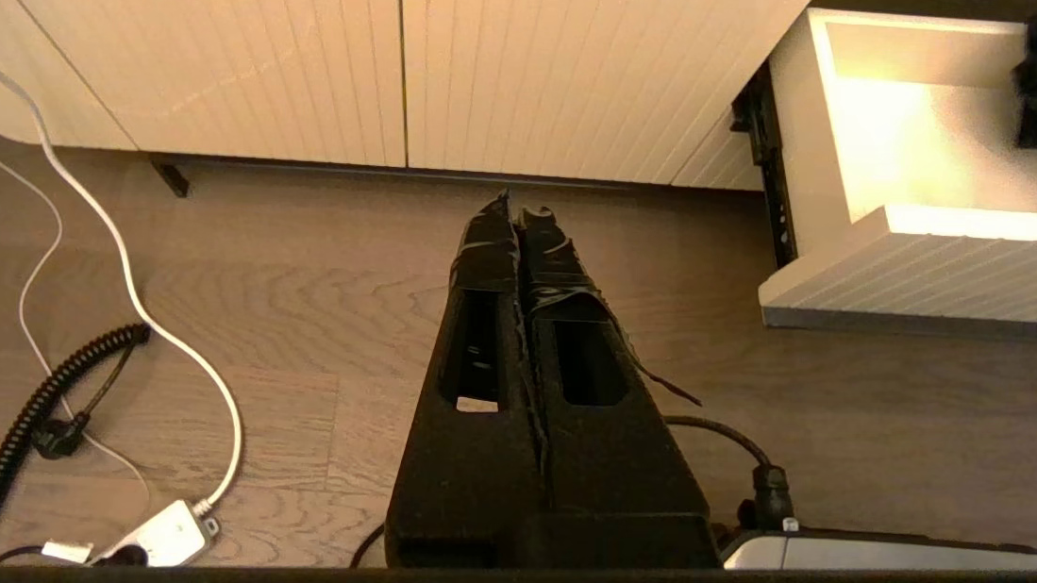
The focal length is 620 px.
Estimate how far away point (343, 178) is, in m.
0.849
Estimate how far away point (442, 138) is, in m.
0.639
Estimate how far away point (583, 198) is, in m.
0.840
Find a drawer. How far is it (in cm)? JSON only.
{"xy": [890, 251], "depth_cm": 37.0}
